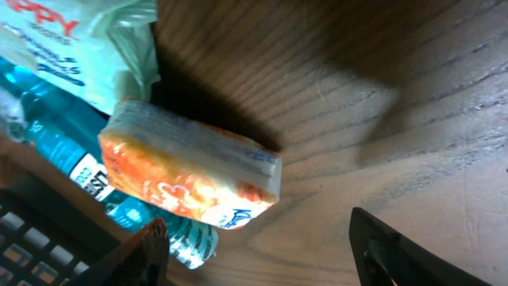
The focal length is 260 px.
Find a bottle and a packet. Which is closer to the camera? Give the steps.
Bottle: at (50, 131), depth ≈ 13.5 cm
Packet: at (182, 164), depth ≈ 9.6 cm
Comparison: 9.6 < 13.5
Closer: packet
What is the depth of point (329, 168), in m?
0.12
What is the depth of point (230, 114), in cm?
12.0
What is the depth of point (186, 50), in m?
0.11
